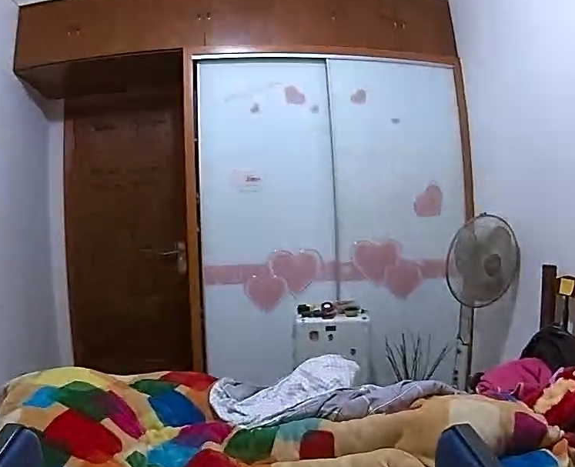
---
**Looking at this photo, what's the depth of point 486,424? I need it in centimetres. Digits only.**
89.0

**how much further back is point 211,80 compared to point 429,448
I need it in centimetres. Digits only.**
157.0

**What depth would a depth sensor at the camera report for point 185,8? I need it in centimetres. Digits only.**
239.2

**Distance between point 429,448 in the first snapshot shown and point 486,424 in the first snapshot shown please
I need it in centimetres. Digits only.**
13.8

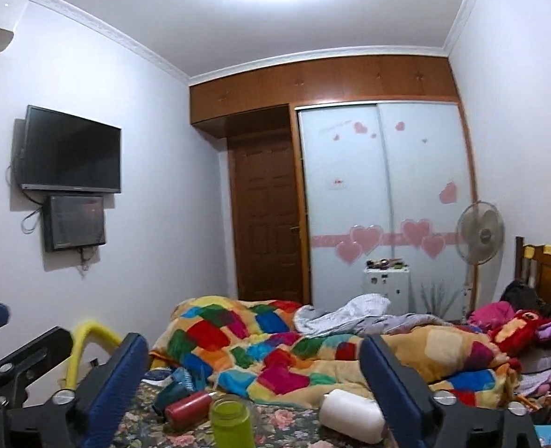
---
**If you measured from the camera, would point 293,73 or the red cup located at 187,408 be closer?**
red cup located at 187,408

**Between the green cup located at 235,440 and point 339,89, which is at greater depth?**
point 339,89

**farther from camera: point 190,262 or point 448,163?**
point 190,262

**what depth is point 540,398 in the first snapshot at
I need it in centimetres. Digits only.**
115.7

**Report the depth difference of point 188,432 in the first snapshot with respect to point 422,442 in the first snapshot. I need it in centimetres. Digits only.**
19.6

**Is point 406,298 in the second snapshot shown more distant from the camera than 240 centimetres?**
no

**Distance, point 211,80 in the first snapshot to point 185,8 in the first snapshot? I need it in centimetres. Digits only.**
46.0

